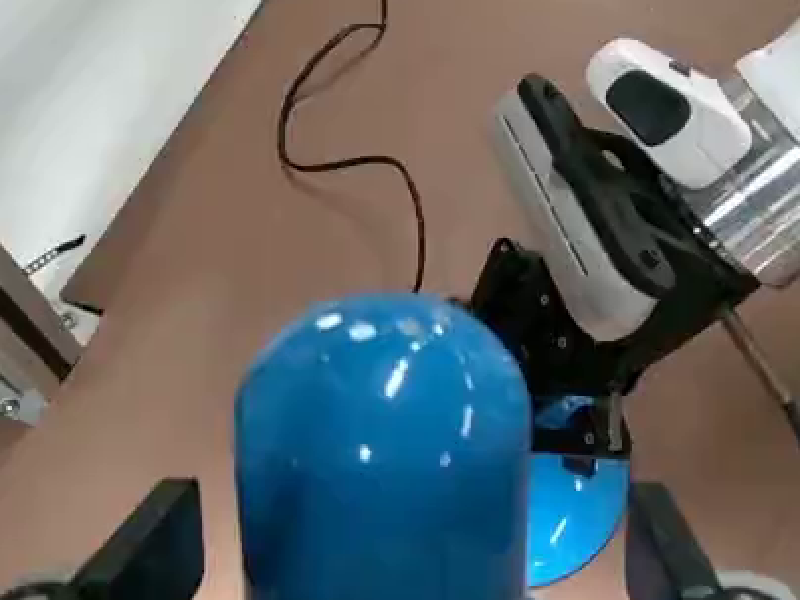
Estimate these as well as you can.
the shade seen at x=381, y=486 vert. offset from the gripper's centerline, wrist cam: Up 2 cm
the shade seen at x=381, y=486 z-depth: 12 cm
